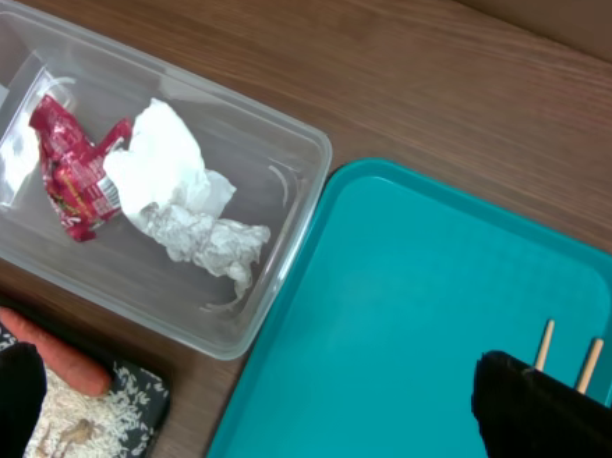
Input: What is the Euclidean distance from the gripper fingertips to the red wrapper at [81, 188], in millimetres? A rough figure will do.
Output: approximately 356 millimeters
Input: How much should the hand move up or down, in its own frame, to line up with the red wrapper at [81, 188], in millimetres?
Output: 91 millimeters down
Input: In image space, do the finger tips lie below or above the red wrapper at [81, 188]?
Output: below
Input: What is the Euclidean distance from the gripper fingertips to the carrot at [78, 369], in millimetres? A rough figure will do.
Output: approximately 360 millimeters
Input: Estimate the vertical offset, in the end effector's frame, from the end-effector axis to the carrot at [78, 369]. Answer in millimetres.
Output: 231 millimeters down
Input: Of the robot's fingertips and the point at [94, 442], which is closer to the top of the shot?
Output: the robot's fingertips
